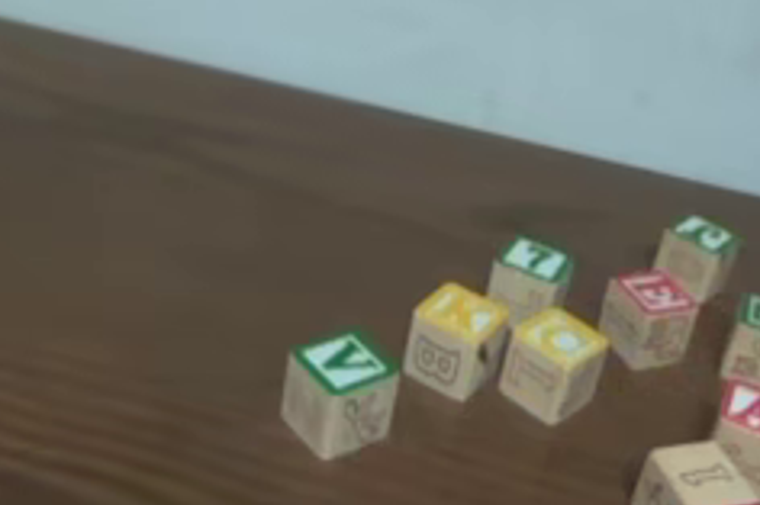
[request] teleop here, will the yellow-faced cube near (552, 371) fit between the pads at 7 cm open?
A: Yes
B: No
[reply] A
